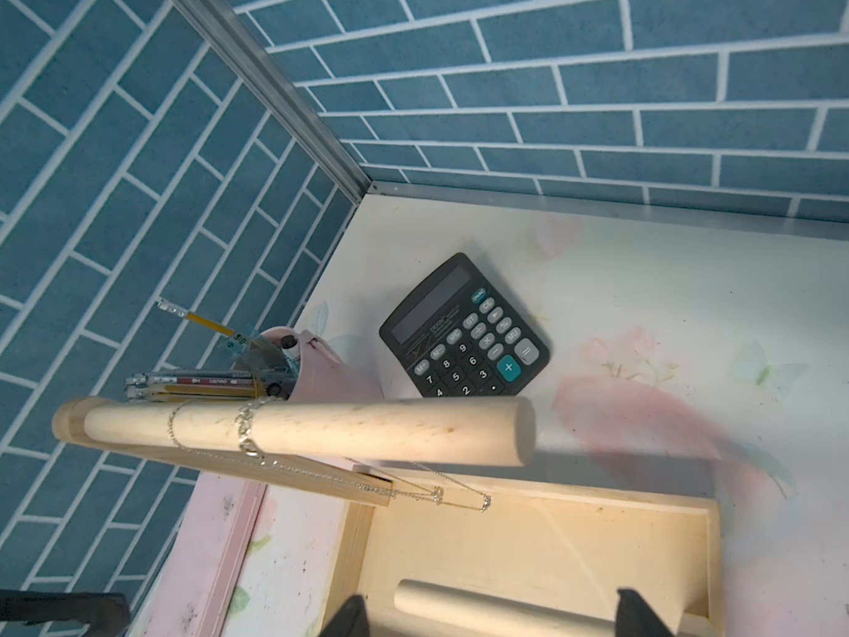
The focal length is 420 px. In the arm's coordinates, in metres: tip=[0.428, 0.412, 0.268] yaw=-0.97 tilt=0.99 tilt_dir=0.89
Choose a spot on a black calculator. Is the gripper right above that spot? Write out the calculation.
Black calculator: at (464, 345)
Where the gripper would land: (623, 603)
Error right in the picture ~ -0.116 m
Error up in the picture ~ 0.207 m
Picture right, in the arm's axes = (cos(yaw), sin(yaw)) = (cos(-0.97), sin(-0.97)) = (0.565, -0.825)
Picture up, in the arm's axes = (-sin(yaw), cos(yaw)) = (0.825, 0.565)
Move = error right * picture right + error up * picture up = -0.116 * (0.565, -0.825) + 0.207 * (0.825, 0.565) = (0.105, 0.213) m
Target = tip + move = (0.428, 0.412) + (0.105, 0.213) = (0.533, 0.625) m
Length of the move = sqrt(0.105**2 + 0.213**2) = 0.237 m
Lined up (within 0.02 m)? 0.237 >= 0.02, so no
